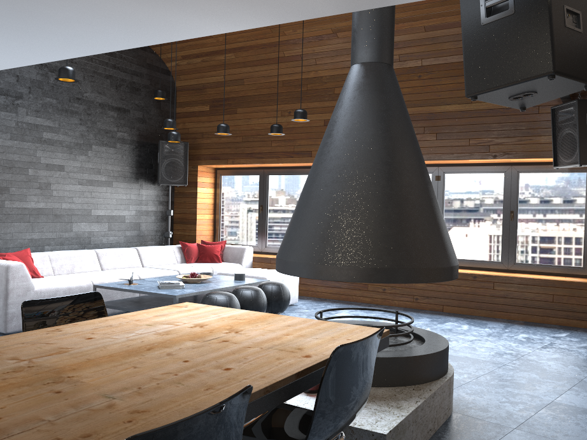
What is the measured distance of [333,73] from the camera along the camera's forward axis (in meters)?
8.06

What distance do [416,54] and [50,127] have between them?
4.92m

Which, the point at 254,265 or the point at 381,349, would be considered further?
the point at 254,265

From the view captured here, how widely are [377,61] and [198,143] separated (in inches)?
240

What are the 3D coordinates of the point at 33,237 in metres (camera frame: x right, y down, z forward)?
(-3.36, 0.23, 7.35)

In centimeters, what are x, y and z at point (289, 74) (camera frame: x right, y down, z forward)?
(-5, -217, 841)

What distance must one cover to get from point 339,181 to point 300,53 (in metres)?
5.22

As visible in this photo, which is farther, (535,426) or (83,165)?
(83,165)

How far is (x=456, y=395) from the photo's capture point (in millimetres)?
3891

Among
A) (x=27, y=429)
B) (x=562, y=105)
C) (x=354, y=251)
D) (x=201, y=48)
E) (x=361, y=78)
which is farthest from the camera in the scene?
(x=201, y=48)

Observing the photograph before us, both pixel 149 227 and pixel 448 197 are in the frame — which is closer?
pixel 448 197

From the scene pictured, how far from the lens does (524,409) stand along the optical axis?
3.64 metres

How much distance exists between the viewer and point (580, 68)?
2.49 metres

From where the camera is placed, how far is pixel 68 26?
321 cm

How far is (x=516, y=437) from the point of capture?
3158mm

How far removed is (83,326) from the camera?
242cm

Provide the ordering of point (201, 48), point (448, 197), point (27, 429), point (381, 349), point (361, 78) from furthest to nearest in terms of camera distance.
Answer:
point (201, 48) → point (448, 197) → point (361, 78) → point (381, 349) → point (27, 429)

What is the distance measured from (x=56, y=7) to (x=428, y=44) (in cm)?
538

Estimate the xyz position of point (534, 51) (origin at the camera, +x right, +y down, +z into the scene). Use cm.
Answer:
(105, -73, 244)

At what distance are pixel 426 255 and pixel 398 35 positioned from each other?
4866 millimetres

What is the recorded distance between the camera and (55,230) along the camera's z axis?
7.62m

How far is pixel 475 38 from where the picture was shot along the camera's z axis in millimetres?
2660

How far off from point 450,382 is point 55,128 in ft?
20.5
